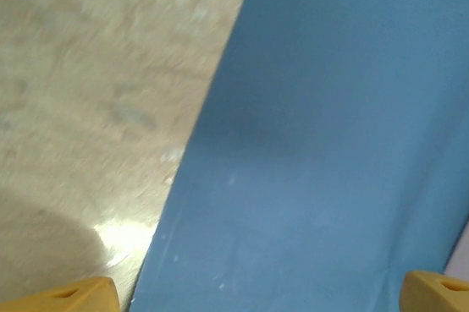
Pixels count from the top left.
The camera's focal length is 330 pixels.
What is the Euclidean distance from the gripper fingertips to the paper @ x=324, y=178 (meters)?
0.061 m
